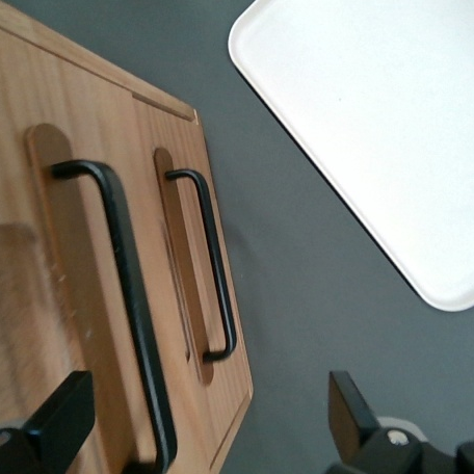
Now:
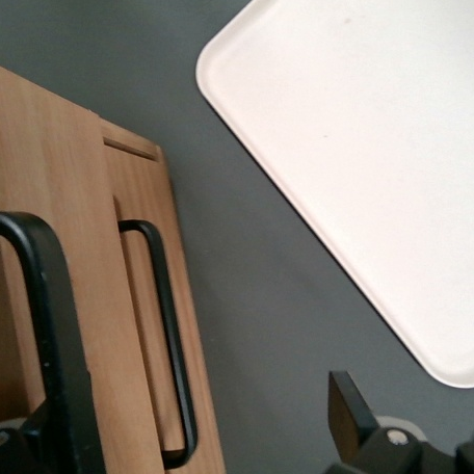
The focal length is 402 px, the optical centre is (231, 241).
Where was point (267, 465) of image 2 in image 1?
[287, 377]
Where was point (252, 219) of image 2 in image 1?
[275, 172]
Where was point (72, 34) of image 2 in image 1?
[116, 10]
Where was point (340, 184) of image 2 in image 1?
[352, 141]
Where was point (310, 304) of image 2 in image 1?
[324, 243]
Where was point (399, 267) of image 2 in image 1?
[401, 211]
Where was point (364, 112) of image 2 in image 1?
[374, 78]
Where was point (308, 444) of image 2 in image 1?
[321, 360]
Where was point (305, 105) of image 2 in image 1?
[322, 72]
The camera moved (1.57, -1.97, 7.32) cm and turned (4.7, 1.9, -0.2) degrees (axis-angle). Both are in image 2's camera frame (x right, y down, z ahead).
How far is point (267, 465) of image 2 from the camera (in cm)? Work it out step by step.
In image 1: (287, 377)
Lens distortion: small
Without the rotation = (287, 377) rotated by (-4.7, -1.9, 0.2) degrees = (274, 414)
Disparity in y = 414 - 465 = -51 px
Pixels from centre = 414 - 241 = 173 px
Depth = (focal length · move down - pixels from centre · move ahead) / disparity = (402 · (-1.97) - 173 · 7.32) / (-51) = (-791.94 - 1266.36) / (-51) = -2058.3 / (-51) = 40.4 cm
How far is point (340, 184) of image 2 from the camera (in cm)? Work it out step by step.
In image 1: (352, 141)
Lens distortion: small
Without the rotation = (352, 141) rotated by (-4.7, -1.9, 0.2) degrees = (336, 177)
Disparity in y = 177 - 184 = -7 px, too small to triangulate
Depth ≈ 36.5 cm
